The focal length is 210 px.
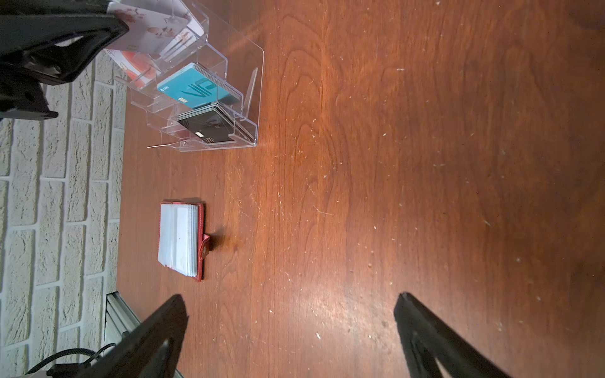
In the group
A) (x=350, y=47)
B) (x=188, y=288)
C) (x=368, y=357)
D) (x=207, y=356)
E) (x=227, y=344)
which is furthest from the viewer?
(x=188, y=288)

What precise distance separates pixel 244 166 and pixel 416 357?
0.22 meters

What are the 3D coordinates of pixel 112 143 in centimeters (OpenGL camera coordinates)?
(-55.9, 12.0, -67.0)

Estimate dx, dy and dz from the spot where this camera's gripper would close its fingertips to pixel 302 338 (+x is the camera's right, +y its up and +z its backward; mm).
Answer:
(12, -81, -100)

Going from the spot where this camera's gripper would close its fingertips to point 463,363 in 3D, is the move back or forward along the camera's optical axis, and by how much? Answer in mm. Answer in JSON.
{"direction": "back", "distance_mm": 34}

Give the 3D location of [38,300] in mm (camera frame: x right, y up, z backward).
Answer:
(-657, -286, -553)

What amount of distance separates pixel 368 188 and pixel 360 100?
66 millimetres

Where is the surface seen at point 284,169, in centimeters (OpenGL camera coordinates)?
(-0.6, 1.5, -21.7)

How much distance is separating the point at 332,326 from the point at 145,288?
45.4 centimetres

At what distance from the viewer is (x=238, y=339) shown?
0.25 meters

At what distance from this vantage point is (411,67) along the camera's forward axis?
0.15 m

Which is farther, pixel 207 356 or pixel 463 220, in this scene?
pixel 207 356

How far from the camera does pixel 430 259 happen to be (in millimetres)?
135

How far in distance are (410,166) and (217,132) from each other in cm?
20.0

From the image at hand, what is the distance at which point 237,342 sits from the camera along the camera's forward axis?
0.25 metres

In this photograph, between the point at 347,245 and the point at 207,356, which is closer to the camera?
the point at 347,245

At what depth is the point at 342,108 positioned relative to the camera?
0.18 m

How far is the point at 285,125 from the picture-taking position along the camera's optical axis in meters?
0.22

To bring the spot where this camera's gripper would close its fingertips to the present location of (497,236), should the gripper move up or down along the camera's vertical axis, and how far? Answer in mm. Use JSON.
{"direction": "up", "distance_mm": 24}

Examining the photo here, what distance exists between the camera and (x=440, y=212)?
132 mm

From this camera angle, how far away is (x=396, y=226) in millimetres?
148

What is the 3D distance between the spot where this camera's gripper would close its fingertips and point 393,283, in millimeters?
91

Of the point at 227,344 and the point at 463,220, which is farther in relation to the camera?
the point at 227,344

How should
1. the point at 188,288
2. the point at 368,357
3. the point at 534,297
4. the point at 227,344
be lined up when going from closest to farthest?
1. the point at 534,297
2. the point at 368,357
3. the point at 227,344
4. the point at 188,288

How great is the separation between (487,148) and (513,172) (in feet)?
0.06

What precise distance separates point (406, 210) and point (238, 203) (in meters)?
0.18

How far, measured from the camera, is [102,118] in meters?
0.65
